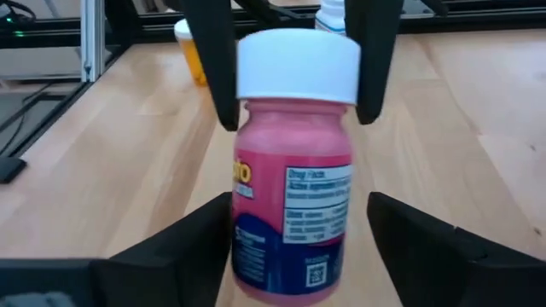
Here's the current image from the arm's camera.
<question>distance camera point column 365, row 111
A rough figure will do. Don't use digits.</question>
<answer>eight centimetres</answer>
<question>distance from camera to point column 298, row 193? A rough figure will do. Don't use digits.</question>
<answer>eight centimetres</answer>
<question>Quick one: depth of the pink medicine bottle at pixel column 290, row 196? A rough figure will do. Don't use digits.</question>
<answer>eight centimetres</answer>
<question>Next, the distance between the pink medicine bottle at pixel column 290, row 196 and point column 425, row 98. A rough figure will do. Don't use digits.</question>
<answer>twenty-six centimetres</answer>
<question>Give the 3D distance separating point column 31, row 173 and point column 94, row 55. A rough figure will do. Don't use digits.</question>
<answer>nineteen centimetres</answer>
